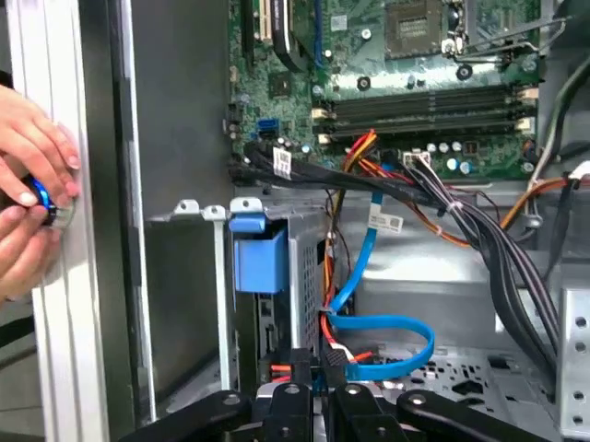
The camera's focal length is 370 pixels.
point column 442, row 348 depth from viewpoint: 0.31 meters
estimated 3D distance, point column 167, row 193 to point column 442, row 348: 0.25 meters
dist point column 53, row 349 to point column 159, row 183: 0.36 meters
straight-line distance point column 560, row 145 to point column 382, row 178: 0.13 meters
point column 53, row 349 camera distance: 0.45 meters
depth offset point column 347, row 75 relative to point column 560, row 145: 0.04 meters
